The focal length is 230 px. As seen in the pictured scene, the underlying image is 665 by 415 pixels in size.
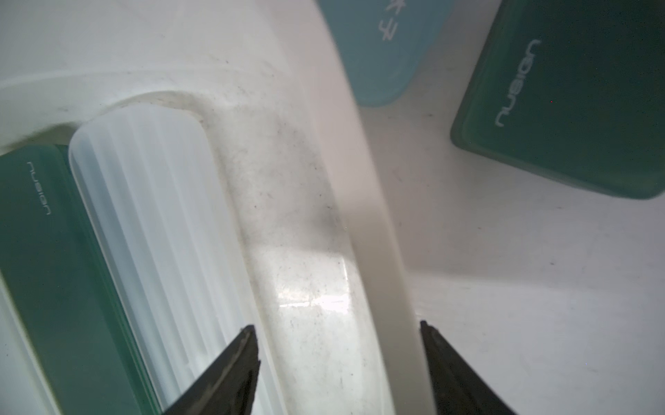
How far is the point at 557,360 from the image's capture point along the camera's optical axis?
0.384 feet

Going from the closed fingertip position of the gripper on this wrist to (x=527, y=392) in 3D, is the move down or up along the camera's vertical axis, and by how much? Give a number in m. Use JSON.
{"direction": "down", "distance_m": 0.041}

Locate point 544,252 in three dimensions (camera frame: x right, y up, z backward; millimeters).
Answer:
(99, -20, -109)

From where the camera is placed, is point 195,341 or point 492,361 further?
point 195,341

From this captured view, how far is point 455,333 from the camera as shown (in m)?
0.125

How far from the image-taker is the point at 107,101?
117 millimetres

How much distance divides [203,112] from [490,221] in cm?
14.9

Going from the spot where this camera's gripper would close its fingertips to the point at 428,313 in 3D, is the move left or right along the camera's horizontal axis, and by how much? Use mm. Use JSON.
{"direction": "right", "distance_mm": 51}

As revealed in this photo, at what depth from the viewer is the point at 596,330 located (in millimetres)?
111

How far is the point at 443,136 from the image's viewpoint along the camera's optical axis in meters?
0.107

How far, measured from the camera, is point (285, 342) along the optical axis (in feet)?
0.467

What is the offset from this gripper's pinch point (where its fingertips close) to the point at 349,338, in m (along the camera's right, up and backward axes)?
(0.009, -0.021, -0.041)

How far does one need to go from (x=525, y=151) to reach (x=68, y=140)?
219 mm

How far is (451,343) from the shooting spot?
127 millimetres

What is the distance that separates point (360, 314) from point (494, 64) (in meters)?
0.123

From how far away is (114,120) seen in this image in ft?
0.395

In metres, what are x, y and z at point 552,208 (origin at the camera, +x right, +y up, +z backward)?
(0.099, -0.001, -0.105)

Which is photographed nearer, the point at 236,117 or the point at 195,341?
the point at 236,117

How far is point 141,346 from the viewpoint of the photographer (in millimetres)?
148

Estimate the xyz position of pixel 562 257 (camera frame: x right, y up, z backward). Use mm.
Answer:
(107, -22, -108)

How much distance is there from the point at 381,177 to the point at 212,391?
99 millimetres

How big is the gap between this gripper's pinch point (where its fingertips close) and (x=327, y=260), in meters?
0.041

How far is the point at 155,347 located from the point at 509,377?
208mm

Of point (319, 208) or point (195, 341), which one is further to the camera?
point (195, 341)
